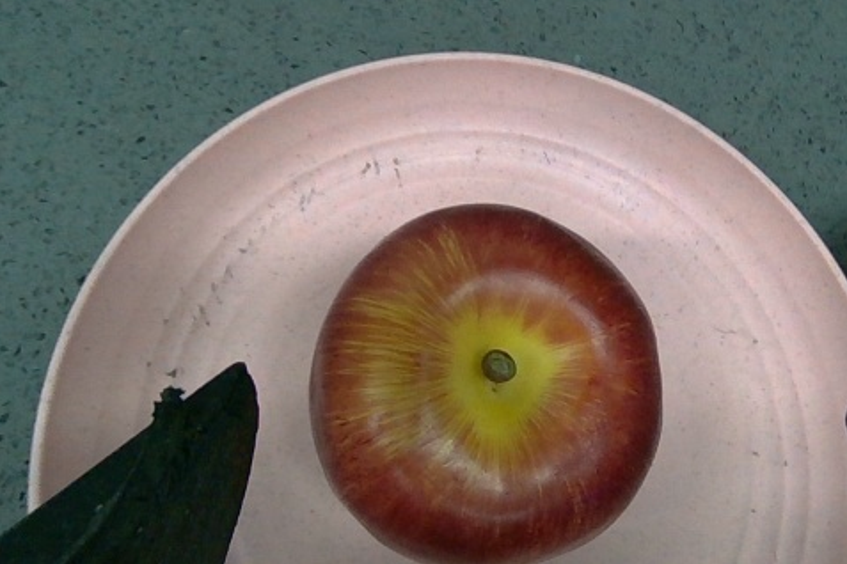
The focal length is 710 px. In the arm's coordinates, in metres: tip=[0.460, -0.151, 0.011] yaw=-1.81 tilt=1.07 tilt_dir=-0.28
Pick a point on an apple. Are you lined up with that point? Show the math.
Apple: at (487, 399)
Where the gripper would land if lowered vertically: (512, 467)
Gap right in the picture ≈ -0.005 m
Gap up in the picture ≈ 0.012 m
Picture right, in the arm's axes = (cos(yaw), sin(yaw)) = (cos(-1.81), sin(-1.81)) = (-0.237, -0.972)
Picture up, in the arm's axes = (-sin(yaw), cos(yaw)) = (0.972, -0.237)
Move = gap right × picture right + gap up × picture up = -0.005 × (-0.237, -0.972) + 0.012 × (0.972, -0.237) = (0.013, 0.002) m
New position = tip + move = (0.460, -0.151) + (0.013, 0.002) = (0.473, -0.149) m
Distance to move = √(0.013² + 0.002²) = 0.013 m
Lined up (within 0.02 m)? 0.013 < 0.02, so yes
